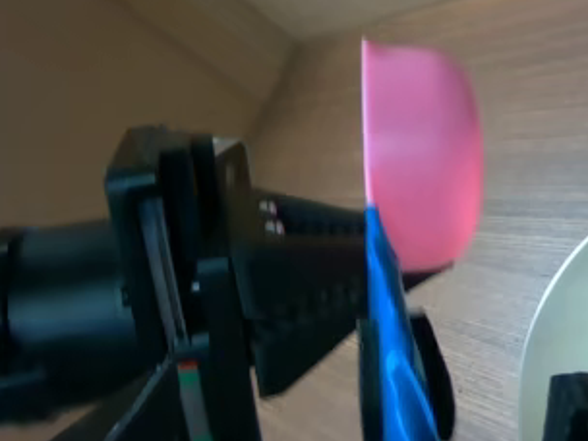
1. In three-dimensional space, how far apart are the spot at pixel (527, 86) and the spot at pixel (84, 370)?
approx 428mm
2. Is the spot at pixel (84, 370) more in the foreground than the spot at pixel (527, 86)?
Yes
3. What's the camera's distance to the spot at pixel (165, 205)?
About 179mm.
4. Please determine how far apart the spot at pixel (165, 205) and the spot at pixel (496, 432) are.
Straight line: 290mm.
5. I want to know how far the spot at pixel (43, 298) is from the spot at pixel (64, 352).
Estimated: 16mm.
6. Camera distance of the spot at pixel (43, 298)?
185mm, roughly.
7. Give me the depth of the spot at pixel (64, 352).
The spot at pixel (64, 352) sits about 184mm away.
